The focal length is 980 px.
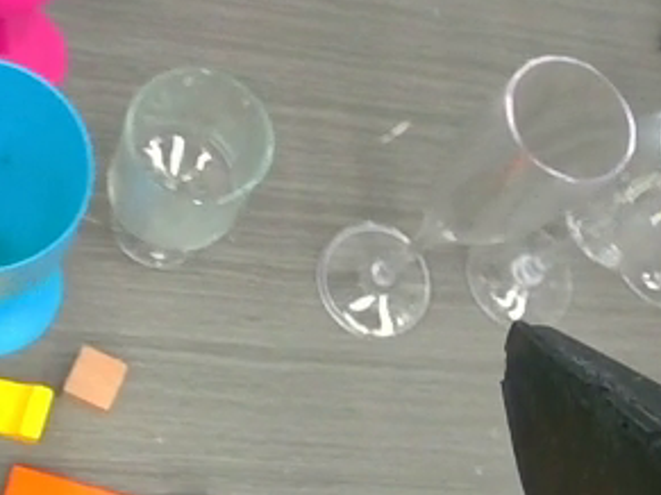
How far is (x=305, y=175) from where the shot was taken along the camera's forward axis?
57.3 cm

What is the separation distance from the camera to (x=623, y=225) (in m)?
0.492

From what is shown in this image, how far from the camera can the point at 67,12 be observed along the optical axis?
0.559 meters

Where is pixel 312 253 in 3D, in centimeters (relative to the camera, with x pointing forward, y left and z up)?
(55.8, 1.2, -0.3)

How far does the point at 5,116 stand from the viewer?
39.6 centimetres

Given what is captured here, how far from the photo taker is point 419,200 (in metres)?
0.591

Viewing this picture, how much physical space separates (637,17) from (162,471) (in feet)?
1.470

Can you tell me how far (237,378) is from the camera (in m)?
0.520

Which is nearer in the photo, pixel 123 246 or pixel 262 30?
pixel 123 246

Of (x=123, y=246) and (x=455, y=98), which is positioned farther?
(x=455, y=98)

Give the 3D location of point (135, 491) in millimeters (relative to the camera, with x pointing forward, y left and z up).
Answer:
(485, 98, -121)

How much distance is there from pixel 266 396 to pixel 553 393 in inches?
15.80

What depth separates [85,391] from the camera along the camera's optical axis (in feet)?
1.537

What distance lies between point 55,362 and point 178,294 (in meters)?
0.075

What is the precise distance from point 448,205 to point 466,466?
162 millimetres

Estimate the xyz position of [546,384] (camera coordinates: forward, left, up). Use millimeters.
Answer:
(133, -28, -18)

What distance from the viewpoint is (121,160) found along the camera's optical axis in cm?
44.2

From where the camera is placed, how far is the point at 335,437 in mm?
527

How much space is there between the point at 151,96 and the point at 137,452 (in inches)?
7.13

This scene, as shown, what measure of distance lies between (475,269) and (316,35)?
0.565ft
